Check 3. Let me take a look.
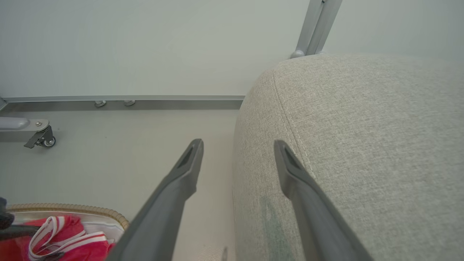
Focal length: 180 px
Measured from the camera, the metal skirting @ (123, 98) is 23.3 in away.
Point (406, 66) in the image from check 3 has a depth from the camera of 8.3 in.
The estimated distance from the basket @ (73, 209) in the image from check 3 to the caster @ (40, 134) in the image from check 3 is 15.3 in.
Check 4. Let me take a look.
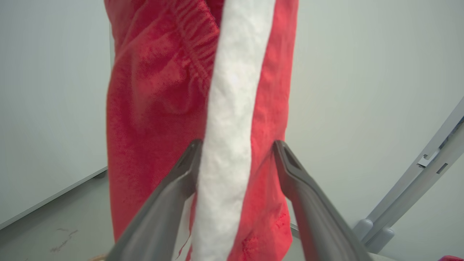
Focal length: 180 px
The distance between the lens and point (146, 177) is 5.0 in.
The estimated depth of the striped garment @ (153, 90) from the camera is 3.9 in.
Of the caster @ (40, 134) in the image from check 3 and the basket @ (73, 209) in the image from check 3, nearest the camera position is the basket.
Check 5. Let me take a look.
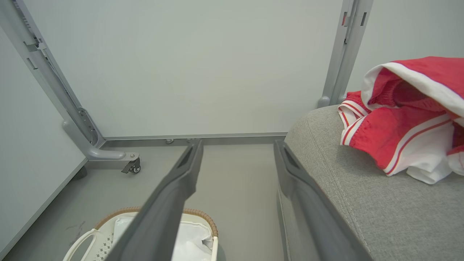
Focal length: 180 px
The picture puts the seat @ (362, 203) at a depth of 8.4 in.
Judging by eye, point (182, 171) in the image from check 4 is 3.3 in from the camera.
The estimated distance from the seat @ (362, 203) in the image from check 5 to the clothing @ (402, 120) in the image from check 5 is 4.8 in.
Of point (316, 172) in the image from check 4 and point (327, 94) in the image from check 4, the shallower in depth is point (327, 94) in the image from check 4.
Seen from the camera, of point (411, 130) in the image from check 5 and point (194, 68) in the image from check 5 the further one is point (194, 68) in the image from check 5.
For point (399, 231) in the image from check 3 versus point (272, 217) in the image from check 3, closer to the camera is point (399, 231) in the image from check 3.
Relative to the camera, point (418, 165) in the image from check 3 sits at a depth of 4.6 in.
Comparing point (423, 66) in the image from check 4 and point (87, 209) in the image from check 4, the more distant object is point (87, 209) in the image from check 4.
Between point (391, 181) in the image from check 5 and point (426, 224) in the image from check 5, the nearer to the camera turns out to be point (426, 224) in the image from check 5.
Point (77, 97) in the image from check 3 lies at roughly 22.6 in from the camera.
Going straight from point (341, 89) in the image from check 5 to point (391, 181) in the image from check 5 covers 20.0 in.
